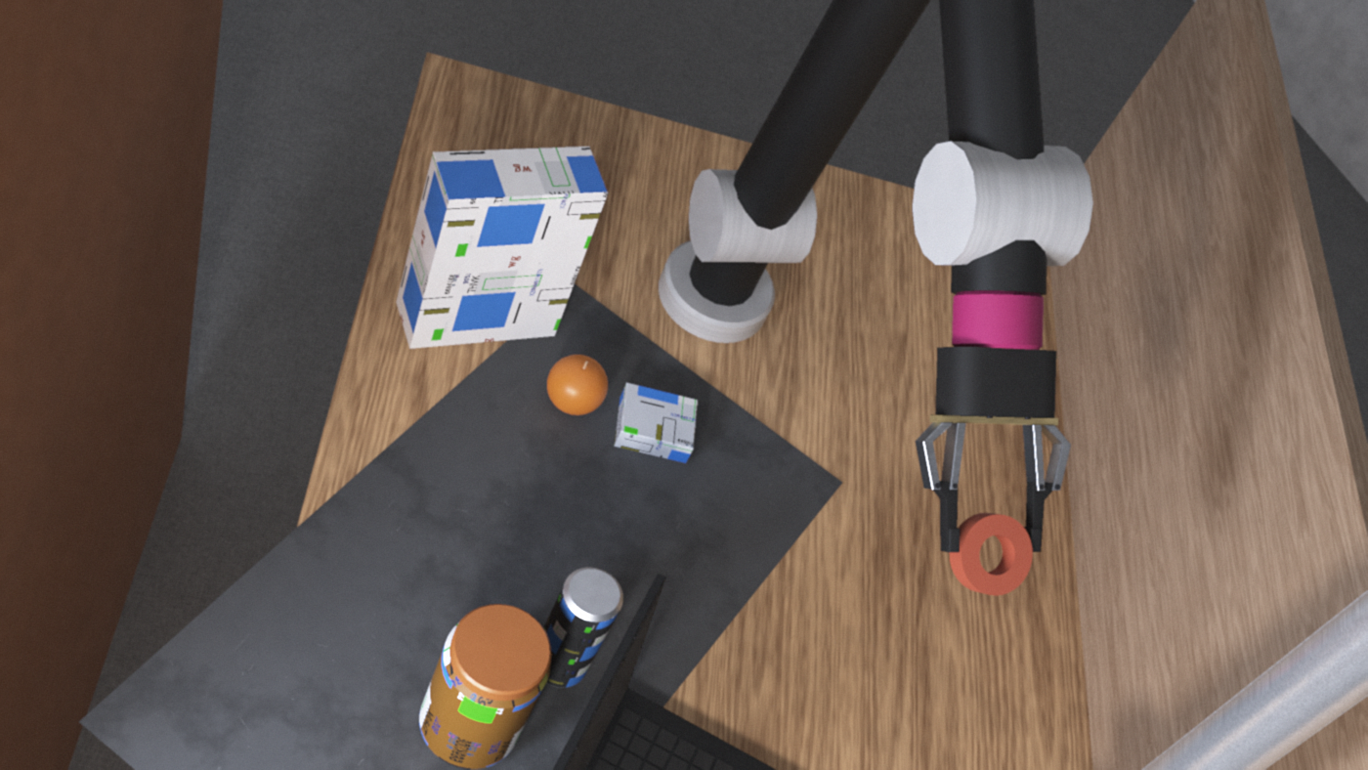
Along the viewing direction, how far away is point (932, 252) in feet?
4.2
Say whether the can at pixel (580, 623) is located less than 6 feet from the camera that shot this.
Yes
From where the camera is, is the box at pixel (656, 423) the more distant one compared to the jar at pixel (485, 686)?
Yes
what's the real distance point (1261, 261) to the can at pixel (580, 623)
Give it in feet.
2.3
